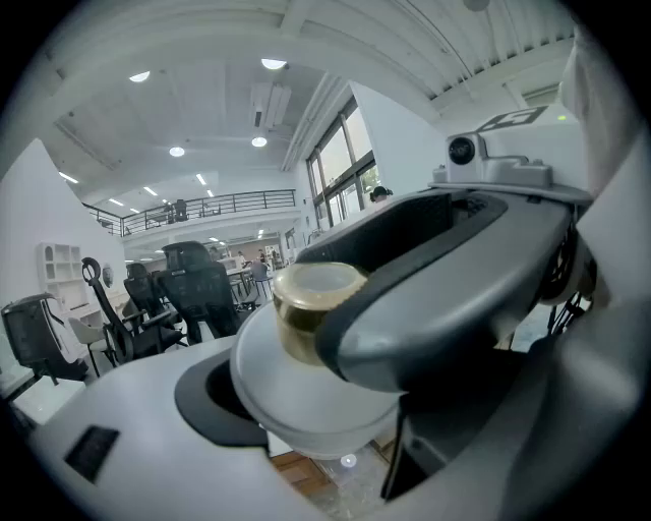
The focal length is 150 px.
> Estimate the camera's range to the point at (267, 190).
It's roughly 553.2 cm from the lens.
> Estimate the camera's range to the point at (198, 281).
It's roughly 76.0 cm from the lens.
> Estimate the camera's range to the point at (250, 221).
It's roughly 536.8 cm from the lens.
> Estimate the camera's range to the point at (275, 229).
It's roughly 587.9 cm from the lens.
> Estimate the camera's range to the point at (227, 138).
It's roughly 393.6 cm from the lens.
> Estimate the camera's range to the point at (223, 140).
It's roughly 395.3 cm from the lens.
